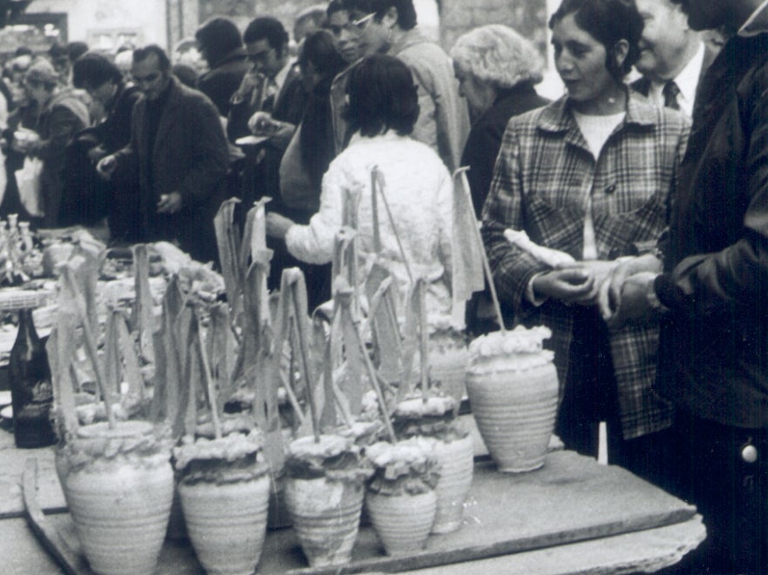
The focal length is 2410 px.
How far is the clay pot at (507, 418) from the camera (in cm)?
320.4
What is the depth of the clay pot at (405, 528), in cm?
292.9
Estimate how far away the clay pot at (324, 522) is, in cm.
289.8
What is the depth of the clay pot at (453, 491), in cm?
300.6
